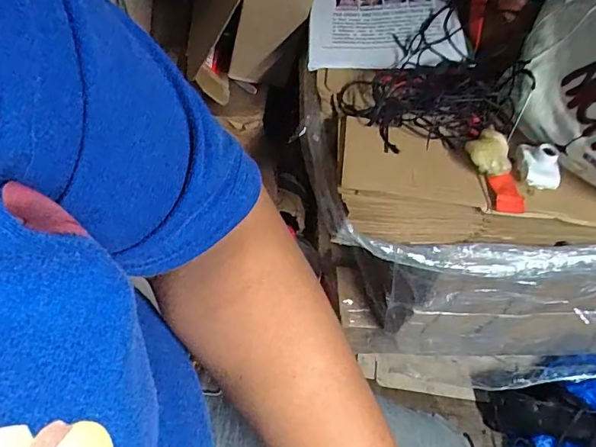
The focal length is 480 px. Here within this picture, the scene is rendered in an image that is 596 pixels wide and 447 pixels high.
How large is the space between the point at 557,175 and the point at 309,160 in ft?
0.716

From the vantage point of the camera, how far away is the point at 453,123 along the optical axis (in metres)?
0.441

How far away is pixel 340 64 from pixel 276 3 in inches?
4.67

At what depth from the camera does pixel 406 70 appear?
1.494 ft

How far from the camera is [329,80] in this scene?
461 millimetres

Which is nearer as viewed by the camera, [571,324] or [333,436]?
[333,436]

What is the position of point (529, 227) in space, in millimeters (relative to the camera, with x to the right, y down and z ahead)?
(200, 4, 415)

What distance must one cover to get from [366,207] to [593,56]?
0.214 metres

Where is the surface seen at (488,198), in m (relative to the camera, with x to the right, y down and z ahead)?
(0.160, -0.021, 0.404)

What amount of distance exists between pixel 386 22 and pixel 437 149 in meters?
0.159

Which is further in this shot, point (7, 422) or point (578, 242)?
point (578, 242)

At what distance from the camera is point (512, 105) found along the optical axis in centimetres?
42.9

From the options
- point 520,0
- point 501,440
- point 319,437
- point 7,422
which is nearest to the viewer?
point 7,422

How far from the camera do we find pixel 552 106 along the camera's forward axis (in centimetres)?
40.7

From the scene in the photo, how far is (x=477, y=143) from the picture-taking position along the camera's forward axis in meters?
0.414

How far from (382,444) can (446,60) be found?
13.98 inches

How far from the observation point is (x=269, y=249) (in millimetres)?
241

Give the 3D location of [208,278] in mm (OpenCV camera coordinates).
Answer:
(-45, 28, 242)

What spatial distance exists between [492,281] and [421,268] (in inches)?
2.82

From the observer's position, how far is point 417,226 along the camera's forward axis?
1.380 ft

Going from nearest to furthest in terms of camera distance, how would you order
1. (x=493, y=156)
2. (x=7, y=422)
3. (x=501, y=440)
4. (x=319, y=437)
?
(x=7, y=422)
(x=319, y=437)
(x=493, y=156)
(x=501, y=440)

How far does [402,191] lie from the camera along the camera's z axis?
1.345 ft

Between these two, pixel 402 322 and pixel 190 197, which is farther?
pixel 402 322
